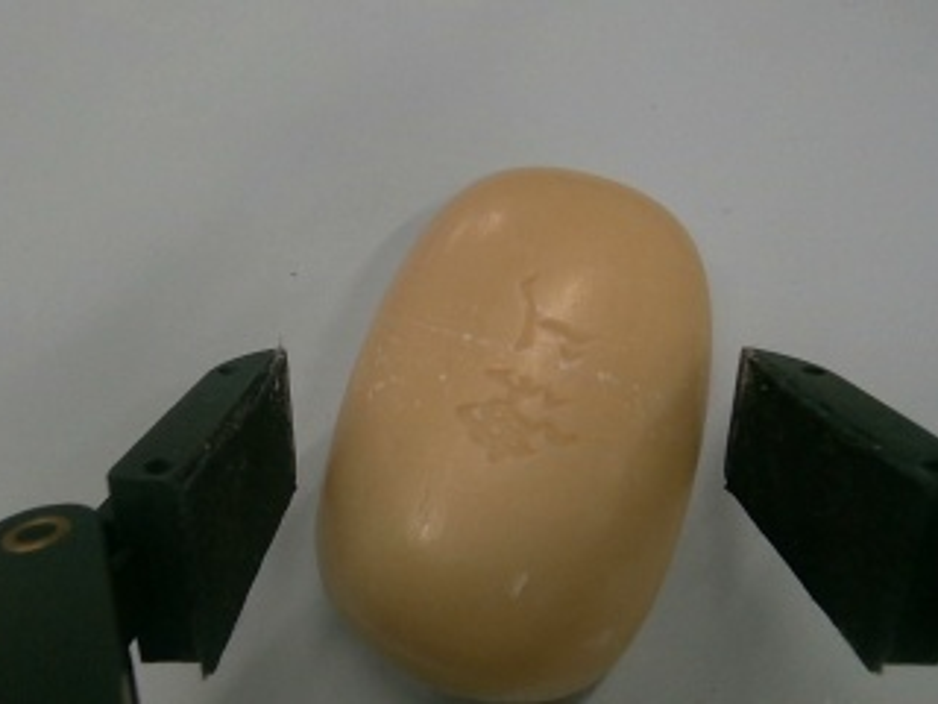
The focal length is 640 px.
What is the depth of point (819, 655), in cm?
10.5
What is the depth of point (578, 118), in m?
0.150
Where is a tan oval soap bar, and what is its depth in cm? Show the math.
Pixel: (517, 432)
Edge pixels: (350, 388), (690, 480)
Apparent size = sqrt((690 - 350)**2 + (480 - 388)**2) = 352 px
Actual size ~ 5.7 cm
Distance = focal length * actual size / apparent size = 640 * 5.7 / 352 = 10.4 cm
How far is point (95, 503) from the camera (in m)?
0.119
